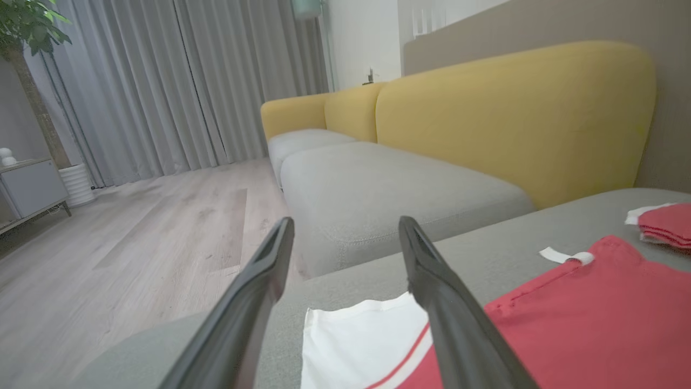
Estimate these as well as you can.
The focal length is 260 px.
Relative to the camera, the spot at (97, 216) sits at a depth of 1.97 metres.
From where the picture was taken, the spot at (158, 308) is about 0.92 metres away.
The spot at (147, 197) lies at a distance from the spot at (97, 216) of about 0.41 metres.
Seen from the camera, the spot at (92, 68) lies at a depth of 2.62 metres.
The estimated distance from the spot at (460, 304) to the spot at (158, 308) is 1.15 metres.
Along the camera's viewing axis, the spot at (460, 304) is 0.07 metres out.
